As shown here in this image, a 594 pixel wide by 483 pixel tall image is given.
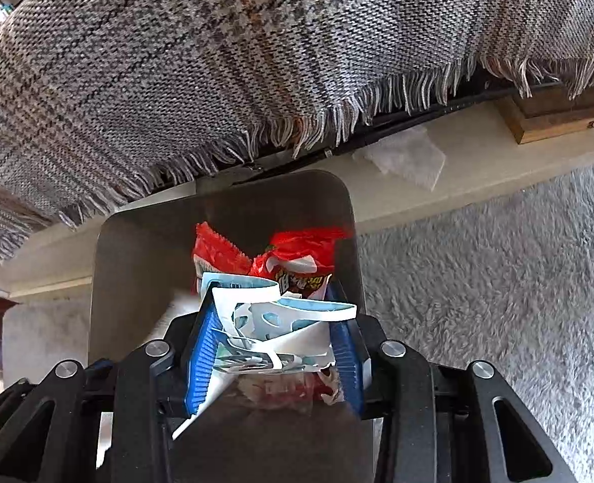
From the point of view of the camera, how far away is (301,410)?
0.14m

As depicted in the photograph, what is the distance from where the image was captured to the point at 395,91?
5.84 inches

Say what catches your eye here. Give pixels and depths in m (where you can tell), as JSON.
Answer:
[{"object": "wooden box", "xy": [574, 120]}, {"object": "crumpled blue-and-white wrapper", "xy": [276, 322], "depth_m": 0.102}, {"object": "fringed grey plaid cloth", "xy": [246, 25], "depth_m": 0.095}]

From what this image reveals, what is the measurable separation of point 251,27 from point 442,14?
85mm

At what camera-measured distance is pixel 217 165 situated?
0.18 m

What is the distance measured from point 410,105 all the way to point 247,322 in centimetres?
14.6

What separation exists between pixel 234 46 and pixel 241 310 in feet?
0.33

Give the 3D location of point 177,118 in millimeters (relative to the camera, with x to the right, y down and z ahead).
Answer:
(-58, -59, 134)

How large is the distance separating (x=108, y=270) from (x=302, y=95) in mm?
181

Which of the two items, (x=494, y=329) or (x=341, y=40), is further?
(x=494, y=329)

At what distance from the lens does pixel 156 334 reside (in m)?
0.17

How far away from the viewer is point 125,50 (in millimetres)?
91

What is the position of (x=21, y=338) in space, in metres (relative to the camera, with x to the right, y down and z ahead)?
(-0.637, 0.251, 0.491)

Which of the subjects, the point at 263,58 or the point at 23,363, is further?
the point at 23,363

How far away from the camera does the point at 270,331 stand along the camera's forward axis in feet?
0.34

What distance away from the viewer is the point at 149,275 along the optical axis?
18.9cm

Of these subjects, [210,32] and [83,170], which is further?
[83,170]

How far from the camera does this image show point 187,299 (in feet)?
0.58
